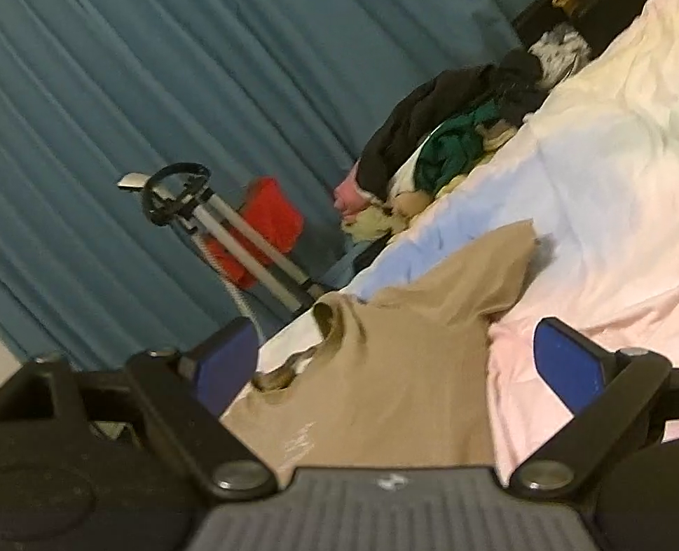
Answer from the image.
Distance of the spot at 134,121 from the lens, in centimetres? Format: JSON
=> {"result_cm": 173.8}
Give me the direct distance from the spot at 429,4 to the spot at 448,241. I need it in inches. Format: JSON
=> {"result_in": 47.9}
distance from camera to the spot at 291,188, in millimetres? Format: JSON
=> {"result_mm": 1788}
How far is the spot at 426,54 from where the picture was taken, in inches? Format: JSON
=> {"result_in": 62.7}
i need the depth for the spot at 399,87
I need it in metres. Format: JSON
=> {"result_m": 1.635}
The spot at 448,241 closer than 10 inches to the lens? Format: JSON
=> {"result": false}
